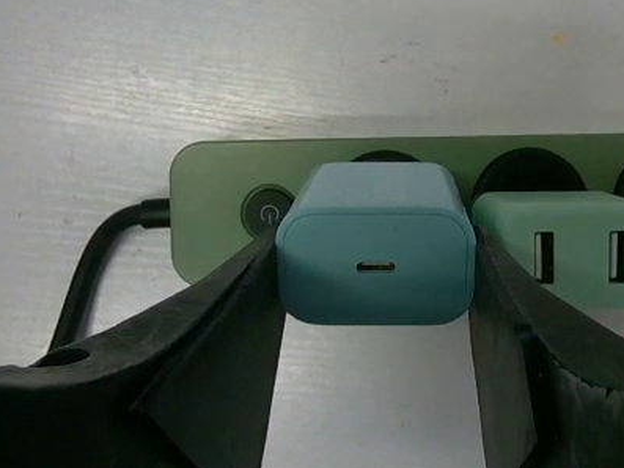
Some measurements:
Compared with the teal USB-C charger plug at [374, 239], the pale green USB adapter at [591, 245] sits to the right in the photo.
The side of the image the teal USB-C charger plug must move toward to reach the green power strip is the left.
